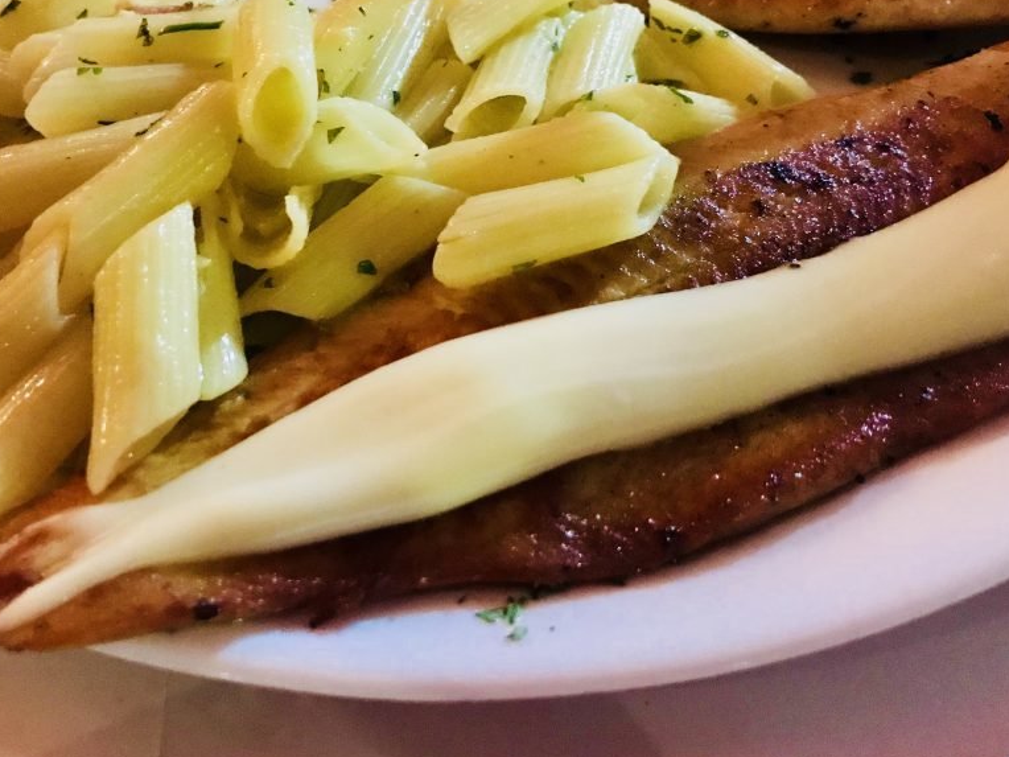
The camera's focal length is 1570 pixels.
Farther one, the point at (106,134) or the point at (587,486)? The point at (106,134).
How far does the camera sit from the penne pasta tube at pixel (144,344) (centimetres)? About 25 centimeters.
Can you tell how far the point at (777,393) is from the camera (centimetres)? About 25 centimeters.
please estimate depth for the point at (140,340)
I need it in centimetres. About 25 centimeters.
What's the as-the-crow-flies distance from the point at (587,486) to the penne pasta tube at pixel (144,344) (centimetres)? About 7 centimeters.
